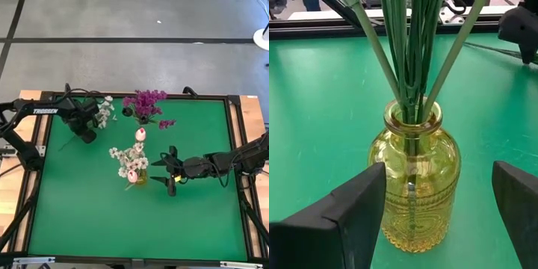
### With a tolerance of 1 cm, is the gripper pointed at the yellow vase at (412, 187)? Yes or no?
no

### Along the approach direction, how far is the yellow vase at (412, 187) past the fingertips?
2.4 cm

